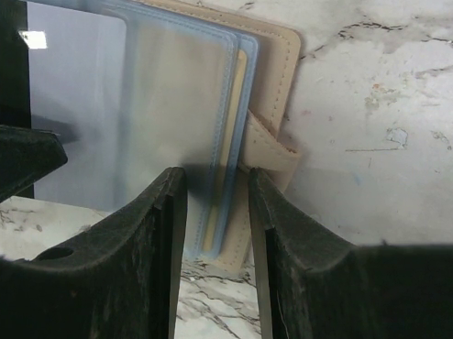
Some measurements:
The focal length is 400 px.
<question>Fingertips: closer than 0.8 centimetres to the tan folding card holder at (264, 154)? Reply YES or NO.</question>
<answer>NO</answer>
